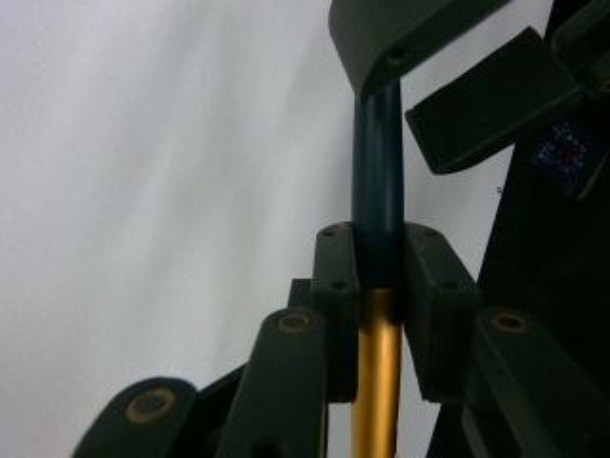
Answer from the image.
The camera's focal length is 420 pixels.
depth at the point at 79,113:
157 millimeters
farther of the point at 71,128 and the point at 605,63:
the point at 71,128
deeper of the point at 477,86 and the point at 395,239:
the point at 477,86
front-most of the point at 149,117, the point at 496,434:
the point at 496,434
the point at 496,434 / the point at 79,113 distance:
164 millimeters
